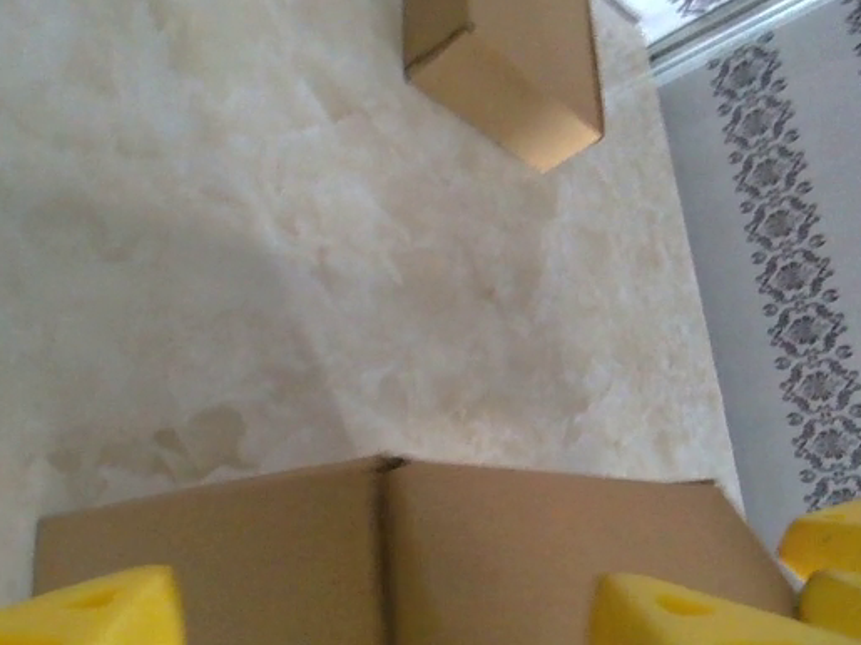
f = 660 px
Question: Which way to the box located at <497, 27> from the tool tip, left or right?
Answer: right

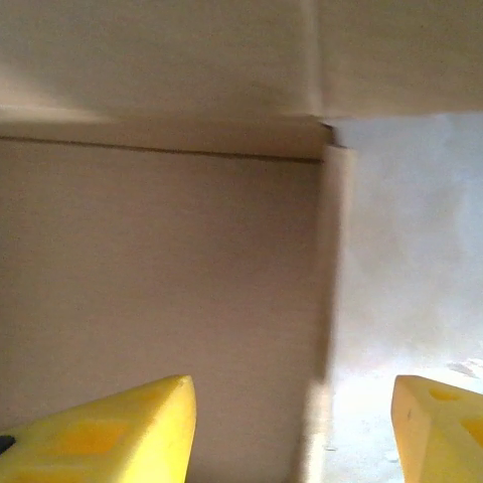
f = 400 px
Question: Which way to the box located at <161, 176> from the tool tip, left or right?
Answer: left

